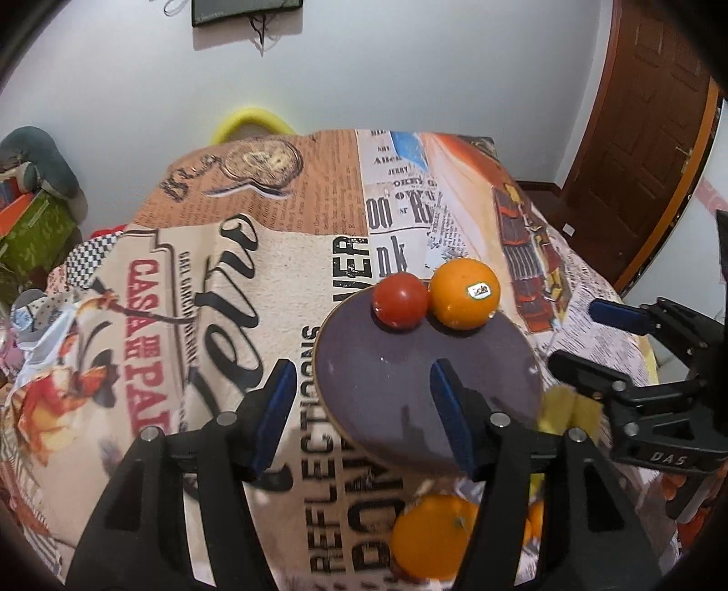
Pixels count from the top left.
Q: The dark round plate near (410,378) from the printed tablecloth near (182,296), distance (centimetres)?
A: 23.1 cm
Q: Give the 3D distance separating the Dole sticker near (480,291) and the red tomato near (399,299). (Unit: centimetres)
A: 6.9 cm
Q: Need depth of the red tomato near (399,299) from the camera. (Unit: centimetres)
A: 23.1 cm
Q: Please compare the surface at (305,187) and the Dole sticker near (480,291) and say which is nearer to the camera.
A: the Dole sticker near (480,291)
